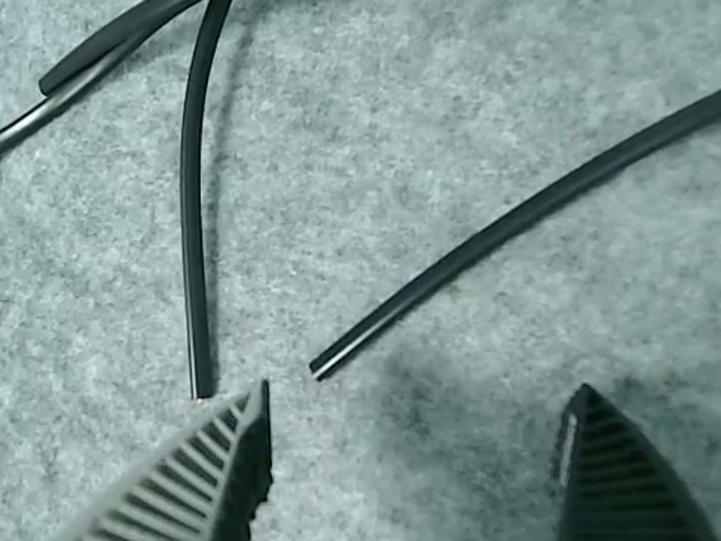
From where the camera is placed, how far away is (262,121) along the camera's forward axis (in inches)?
6.45

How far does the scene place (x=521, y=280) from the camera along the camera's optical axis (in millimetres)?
139

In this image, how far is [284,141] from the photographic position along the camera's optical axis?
0.528 ft

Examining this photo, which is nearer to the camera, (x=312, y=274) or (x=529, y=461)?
(x=529, y=461)

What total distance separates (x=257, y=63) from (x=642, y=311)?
10.5 centimetres

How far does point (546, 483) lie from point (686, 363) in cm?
3.5

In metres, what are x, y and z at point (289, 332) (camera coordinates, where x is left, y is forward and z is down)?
(0.016, 0.154, 0.014)

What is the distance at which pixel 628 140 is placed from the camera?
134 mm

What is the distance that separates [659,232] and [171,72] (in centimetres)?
12.3

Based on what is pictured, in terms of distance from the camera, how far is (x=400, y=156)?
151mm

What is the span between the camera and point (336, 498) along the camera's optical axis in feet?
0.474

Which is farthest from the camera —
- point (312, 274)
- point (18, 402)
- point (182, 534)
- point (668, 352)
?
point (18, 402)

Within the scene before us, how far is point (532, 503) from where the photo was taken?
13.2 cm

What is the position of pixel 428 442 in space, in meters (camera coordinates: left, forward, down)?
(-0.014, 0.140, 0.036)

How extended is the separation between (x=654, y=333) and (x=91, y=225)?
0.450ft

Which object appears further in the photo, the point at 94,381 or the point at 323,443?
the point at 94,381

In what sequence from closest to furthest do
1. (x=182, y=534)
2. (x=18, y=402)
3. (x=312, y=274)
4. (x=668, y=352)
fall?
(x=182, y=534)
(x=668, y=352)
(x=312, y=274)
(x=18, y=402)

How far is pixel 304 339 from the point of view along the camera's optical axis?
152 mm

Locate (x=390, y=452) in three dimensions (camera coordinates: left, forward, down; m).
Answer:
(-0.006, 0.142, 0.039)

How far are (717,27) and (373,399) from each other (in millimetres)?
101

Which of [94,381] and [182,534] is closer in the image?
[182,534]

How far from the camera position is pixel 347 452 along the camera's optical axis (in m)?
0.145
